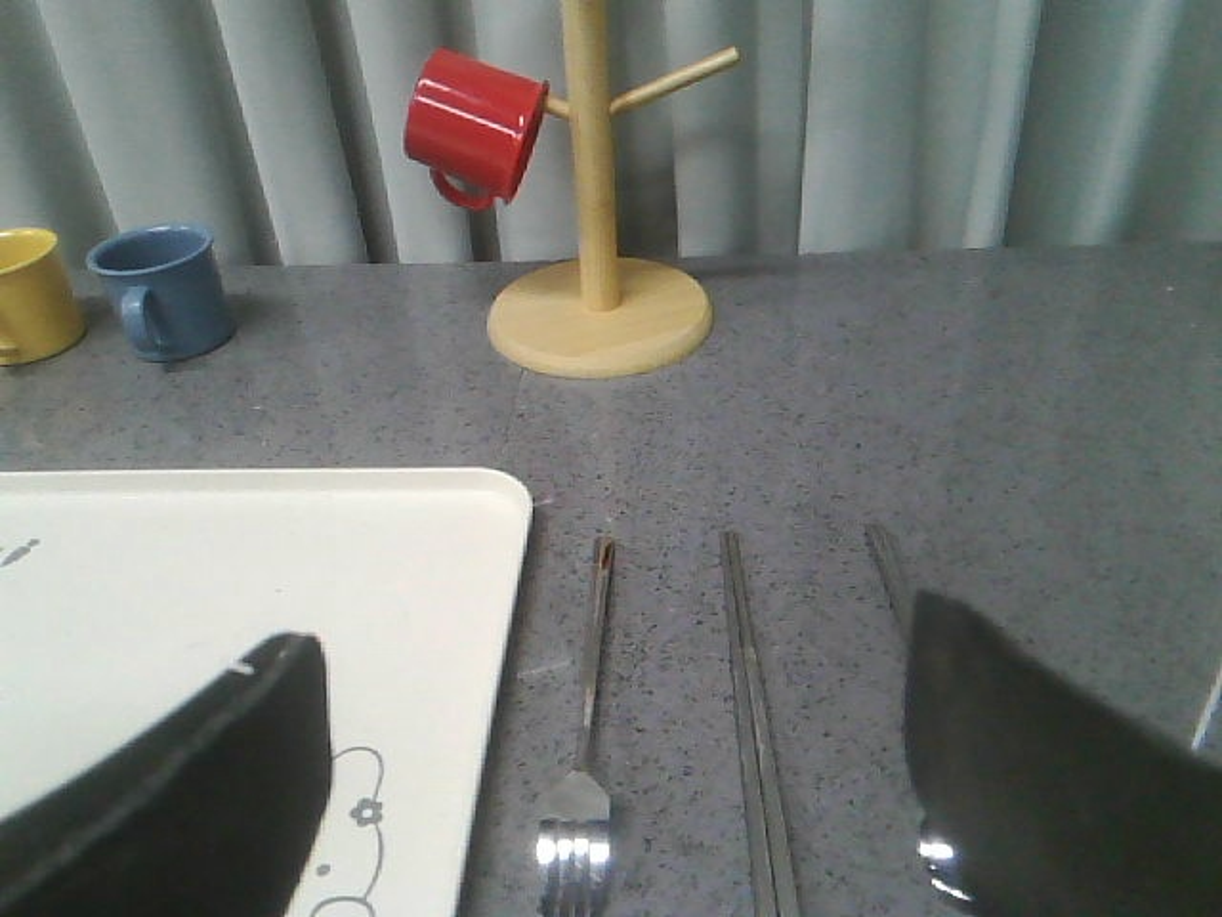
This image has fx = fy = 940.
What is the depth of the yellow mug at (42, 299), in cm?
63.2
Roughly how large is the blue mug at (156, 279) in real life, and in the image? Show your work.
True size ~ 9.4 cm
Opposite edges: (143, 227), (177, 360)
Size in pixels = sqrt((177 - 143)**2 + (360 - 227)**2) = 137 px
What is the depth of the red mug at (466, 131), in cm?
51.4
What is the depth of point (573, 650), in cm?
39.6
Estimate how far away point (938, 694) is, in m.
0.11
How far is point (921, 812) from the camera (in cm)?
32.8
